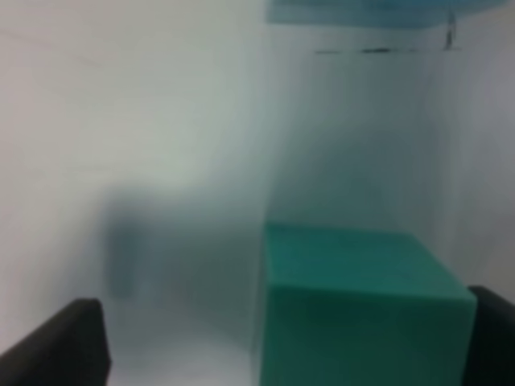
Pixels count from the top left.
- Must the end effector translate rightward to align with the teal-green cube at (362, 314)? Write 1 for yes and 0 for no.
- 1
